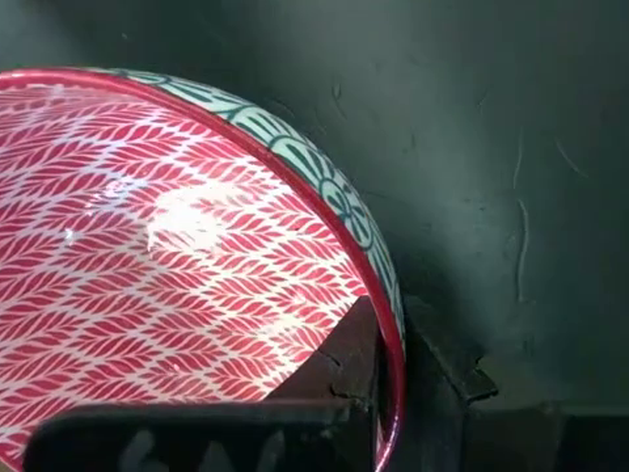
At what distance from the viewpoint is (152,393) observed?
0.14 m

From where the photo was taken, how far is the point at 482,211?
0.14 meters

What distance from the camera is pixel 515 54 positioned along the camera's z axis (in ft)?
0.45

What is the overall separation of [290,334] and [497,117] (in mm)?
98

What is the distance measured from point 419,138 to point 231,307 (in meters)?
0.08

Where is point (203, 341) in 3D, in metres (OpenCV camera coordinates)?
(-0.036, 0.035, 0.142)

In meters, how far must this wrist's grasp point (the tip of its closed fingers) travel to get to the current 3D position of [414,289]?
0.04

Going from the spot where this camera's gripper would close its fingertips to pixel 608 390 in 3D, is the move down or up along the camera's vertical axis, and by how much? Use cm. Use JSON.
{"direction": "down", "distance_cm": 2.8}

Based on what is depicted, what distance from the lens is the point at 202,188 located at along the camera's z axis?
0.13 m

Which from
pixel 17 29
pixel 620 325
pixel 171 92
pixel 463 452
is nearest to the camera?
pixel 463 452

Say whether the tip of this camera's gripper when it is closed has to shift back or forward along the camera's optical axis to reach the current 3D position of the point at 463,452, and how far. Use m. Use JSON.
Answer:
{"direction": "back", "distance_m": 0.053}

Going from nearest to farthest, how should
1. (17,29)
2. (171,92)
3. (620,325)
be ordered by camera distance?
(171,92)
(620,325)
(17,29)

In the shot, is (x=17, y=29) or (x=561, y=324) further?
(x=17, y=29)

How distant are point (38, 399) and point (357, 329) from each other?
0.377 ft

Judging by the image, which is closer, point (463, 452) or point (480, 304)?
point (463, 452)

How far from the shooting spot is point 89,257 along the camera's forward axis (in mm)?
142

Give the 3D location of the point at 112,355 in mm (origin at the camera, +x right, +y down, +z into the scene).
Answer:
(-66, 39, 144)

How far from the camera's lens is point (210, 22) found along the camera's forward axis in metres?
0.16

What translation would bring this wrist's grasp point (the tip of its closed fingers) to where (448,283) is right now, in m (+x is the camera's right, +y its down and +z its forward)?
(0.025, -0.004, 0.029)

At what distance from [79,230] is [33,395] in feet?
0.18

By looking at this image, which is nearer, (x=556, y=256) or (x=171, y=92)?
(x=171, y=92)

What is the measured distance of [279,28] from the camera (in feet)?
0.51

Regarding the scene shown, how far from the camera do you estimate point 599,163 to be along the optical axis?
0.422ft

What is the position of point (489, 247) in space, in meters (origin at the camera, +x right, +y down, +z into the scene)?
(0.058, 0.004, 0.135)

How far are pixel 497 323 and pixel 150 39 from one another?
0.16 metres

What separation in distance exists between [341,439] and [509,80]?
137mm

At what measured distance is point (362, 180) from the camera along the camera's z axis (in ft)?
0.48
